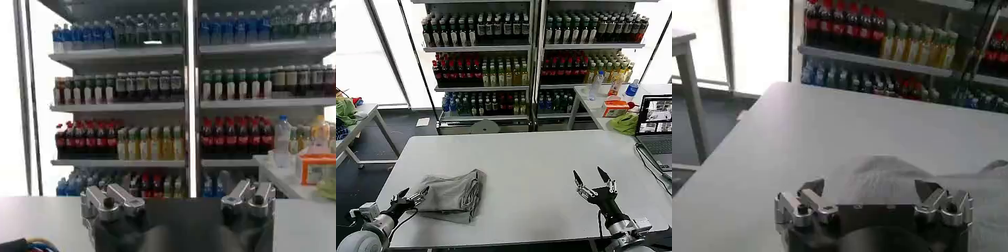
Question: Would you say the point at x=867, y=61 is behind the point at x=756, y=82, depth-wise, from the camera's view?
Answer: no

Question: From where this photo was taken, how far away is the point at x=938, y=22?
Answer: ~1.49 m

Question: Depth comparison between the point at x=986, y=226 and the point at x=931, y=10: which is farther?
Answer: the point at x=931, y=10

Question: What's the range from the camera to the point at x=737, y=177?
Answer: ~0.28 m

